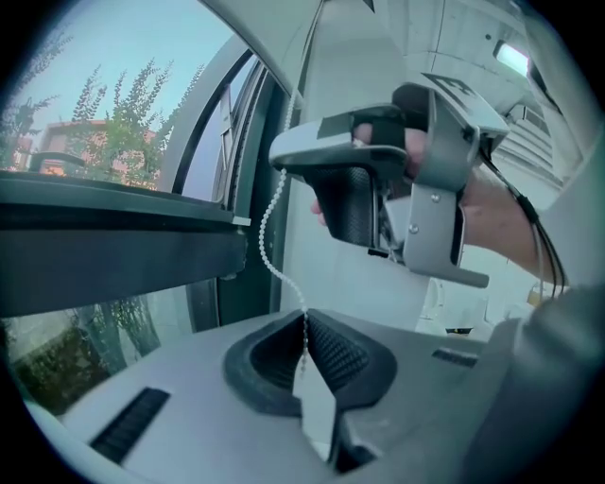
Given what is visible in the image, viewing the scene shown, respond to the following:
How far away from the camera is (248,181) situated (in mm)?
191

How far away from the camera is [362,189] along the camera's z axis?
12.2 centimetres

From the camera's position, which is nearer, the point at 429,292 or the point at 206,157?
the point at 429,292

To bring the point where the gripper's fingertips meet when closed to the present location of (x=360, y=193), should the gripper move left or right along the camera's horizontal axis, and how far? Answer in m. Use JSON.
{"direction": "right", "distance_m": 0.045}

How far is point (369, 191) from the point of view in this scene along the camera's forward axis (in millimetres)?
120

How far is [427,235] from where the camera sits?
7.7cm

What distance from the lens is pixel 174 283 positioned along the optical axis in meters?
0.122

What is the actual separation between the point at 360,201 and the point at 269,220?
13.6cm

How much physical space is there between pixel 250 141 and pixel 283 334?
237 mm

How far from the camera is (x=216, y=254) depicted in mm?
174

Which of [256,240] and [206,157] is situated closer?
[256,240]

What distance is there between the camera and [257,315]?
0.229m

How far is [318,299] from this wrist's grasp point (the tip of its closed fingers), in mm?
126

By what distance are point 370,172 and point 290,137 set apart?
7.7 centimetres

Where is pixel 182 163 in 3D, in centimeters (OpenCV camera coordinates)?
(-27.7, -18.0, 24.7)

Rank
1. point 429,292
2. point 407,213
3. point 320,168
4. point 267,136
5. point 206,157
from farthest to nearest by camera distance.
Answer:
point 206,157, point 267,136, point 429,292, point 320,168, point 407,213

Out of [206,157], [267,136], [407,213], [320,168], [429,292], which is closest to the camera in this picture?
[407,213]

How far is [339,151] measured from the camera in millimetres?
98

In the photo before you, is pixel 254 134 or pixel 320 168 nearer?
pixel 320 168

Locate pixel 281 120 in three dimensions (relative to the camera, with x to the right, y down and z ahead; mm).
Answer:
(-38, -210, 204)

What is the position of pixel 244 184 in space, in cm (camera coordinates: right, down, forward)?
(-8.3, -7.9, 18.6)

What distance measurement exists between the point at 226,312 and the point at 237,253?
0.148 m

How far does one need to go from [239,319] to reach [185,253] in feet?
0.586

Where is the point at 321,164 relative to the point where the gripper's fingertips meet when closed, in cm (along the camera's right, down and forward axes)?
(0.8, -11.9, 0.3)

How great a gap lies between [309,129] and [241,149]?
0.126 meters

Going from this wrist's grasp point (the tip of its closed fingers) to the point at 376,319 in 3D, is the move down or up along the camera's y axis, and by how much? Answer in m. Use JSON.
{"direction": "down", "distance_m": 0.072}

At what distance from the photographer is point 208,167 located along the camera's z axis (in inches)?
10.30
